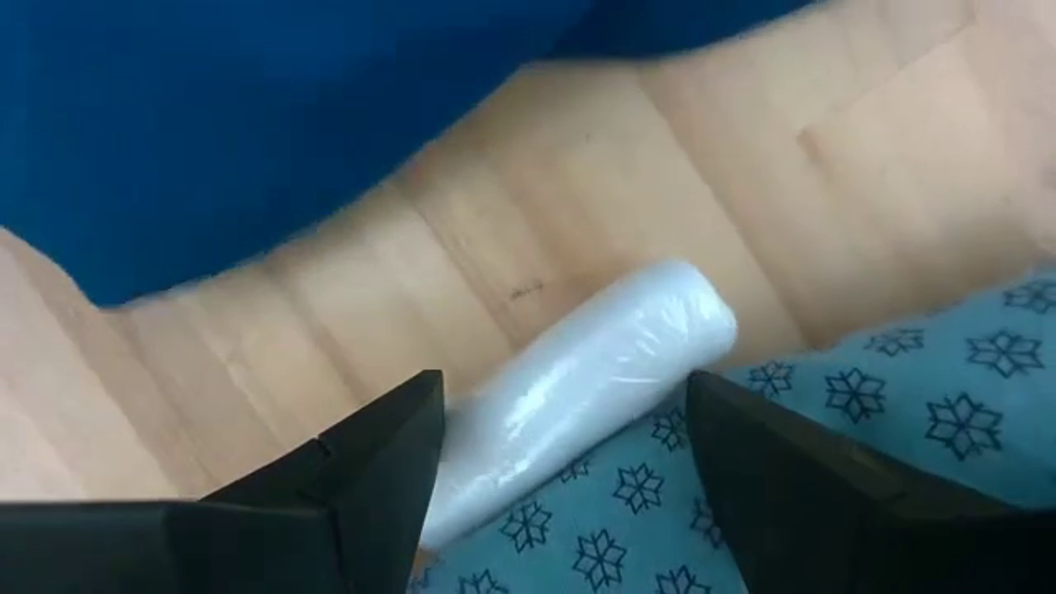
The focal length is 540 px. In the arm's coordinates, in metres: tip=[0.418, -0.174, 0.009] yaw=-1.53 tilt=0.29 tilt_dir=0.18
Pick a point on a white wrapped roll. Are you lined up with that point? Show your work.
White wrapped roll: at (614, 358)
Going straight down, the gripper lands at: (575, 389)
Offset right in the picture ≈ 0.007 m
Offset up in the picture ≈ 0.008 m
Picture right, in the arm's axes = (cos(yaw), sin(yaw)) = (cos(-1.53), sin(-1.53)) = (0.041, -0.999)
Picture up, in the arm's axes = (-sin(yaw), cos(yaw)) = (0.999, 0.041)
Move = offset right * picture right + offset up * picture up = 0.007 * (0.041, -0.999) + 0.008 * (0.999, 0.041) = (0.008, -0.007) m
Goal = tip + move = (0.418, -0.174) + (0.008, -0.007) = (0.426, -0.181) m
Length of the move = sqrt(0.008^2 + (-0.007)^2) = 0.011 m
Lined up (within 0.02 m)? 0.011 < 0.02, so yes
